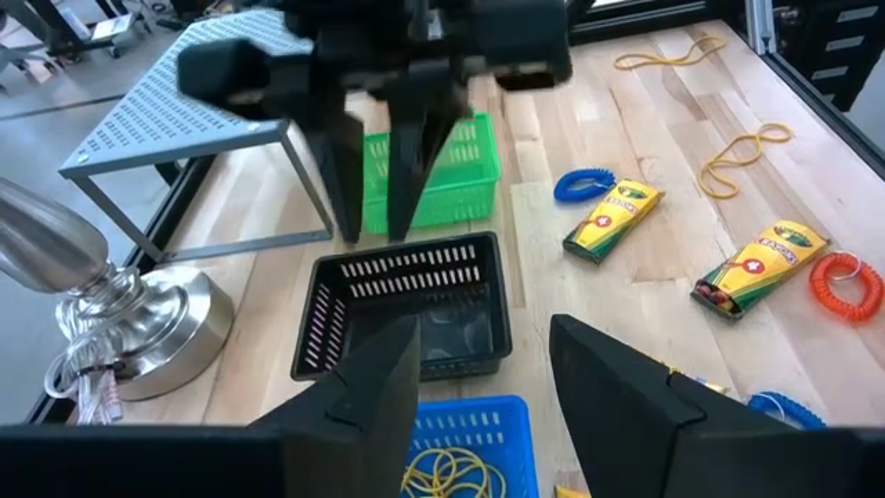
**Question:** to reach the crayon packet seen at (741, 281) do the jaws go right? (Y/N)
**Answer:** Y.

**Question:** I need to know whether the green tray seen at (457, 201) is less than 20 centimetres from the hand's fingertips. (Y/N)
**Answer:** N.

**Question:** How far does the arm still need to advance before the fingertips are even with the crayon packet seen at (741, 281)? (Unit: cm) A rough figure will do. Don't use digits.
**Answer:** Twenty-one centimetres.

